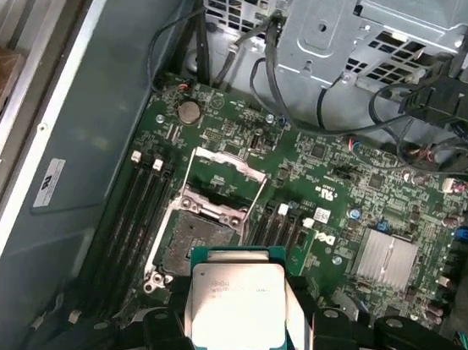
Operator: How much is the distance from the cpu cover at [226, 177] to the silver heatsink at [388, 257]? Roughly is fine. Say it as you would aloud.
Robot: sixteen centimetres
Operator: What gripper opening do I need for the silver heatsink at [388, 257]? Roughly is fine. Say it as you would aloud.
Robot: five centimetres
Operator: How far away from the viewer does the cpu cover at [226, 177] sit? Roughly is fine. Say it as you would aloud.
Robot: thirty-one centimetres
